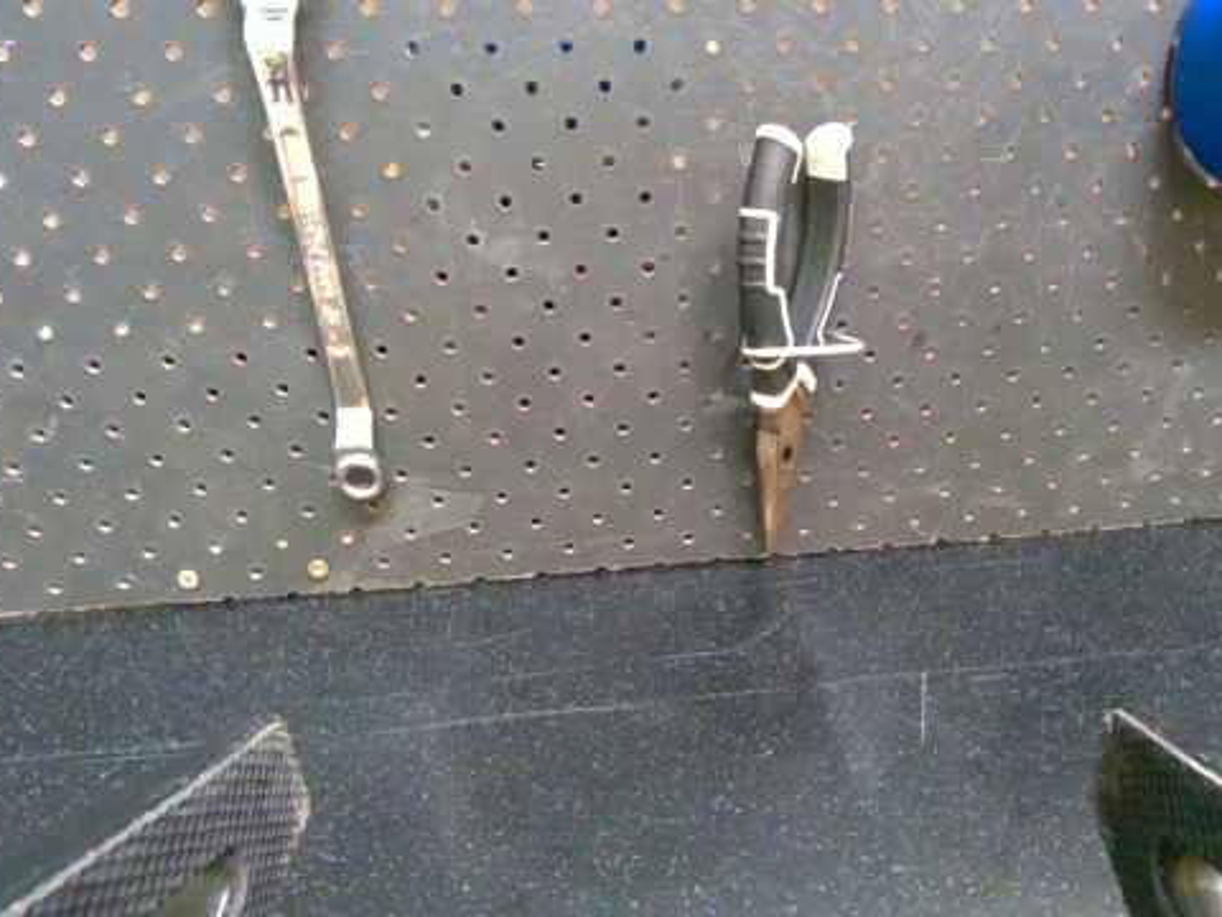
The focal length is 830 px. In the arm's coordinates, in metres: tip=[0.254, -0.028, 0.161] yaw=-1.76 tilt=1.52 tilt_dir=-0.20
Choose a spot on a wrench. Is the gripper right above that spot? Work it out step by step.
Wrench: at (309, 243)
Spot straight below the gripper: below the picture
Error right in the picture ≈ -0.143 m
Error up in the picture ≈ 0.214 m
Picture right, in the arm's axes = (cos(yaw), sin(yaw)) = (cos(-1.76), sin(-1.76)) = (-0.188, -0.982)
Picture up, in the arm's axes = (-sin(yaw), cos(yaw)) = (0.982, -0.188)
Move = error right · picture right + error up · picture up = -0.143 · (-0.188, -0.982) + 0.214 · (0.982, -0.188) = (0.237, 0.100) m
Goal = tip + move = (0.254, -0.028) + (0.237, 0.100) = (0.491, 0.072) m
Distance to move = √(0.237² + 0.100²) = 0.257 m
Lined up (within 0.02 m)? 0.257 ≥ 0.02, so no
